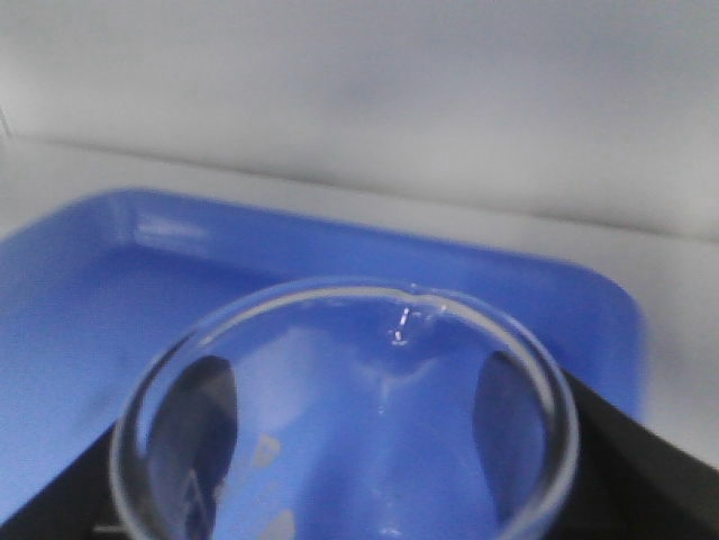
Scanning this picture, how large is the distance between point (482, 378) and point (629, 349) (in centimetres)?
14.5

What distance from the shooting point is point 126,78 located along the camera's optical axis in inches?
18.45

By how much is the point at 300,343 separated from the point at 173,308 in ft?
0.699

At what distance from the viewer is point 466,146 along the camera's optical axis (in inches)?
14.47

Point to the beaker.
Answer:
(347, 428)

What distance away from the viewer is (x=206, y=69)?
42.9 cm

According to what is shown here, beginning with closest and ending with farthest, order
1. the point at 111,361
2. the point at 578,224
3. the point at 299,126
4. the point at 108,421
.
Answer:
the point at 108,421 < the point at 111,361 < the point at 578,224 < the point at 299,126

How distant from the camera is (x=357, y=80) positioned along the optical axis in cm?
37.9

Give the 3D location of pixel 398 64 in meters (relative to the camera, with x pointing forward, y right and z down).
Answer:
(0.362, 0.026, -0.121)

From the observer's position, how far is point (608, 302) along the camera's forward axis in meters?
0.247

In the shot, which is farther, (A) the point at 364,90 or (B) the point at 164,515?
(A) the point at 364,90

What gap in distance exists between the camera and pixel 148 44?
0.441 metres

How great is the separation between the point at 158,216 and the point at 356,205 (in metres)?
0.141

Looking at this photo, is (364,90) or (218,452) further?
(364,90)

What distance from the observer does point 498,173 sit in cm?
36.7

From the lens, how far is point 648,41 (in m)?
0.297

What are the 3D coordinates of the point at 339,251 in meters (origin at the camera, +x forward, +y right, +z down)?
(0.302, -0.010, 0.000)

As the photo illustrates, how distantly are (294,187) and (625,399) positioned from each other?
0.302 m
